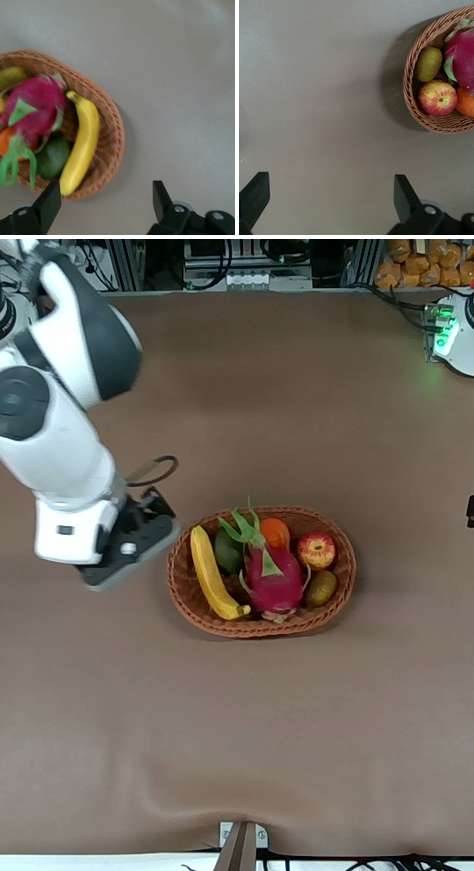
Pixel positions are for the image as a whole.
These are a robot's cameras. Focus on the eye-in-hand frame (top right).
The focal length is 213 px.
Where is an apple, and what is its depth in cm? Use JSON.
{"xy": [438, 97], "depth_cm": 40.0}
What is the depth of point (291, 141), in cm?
46.7
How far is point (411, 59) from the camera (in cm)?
38.6
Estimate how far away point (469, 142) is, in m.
0.54
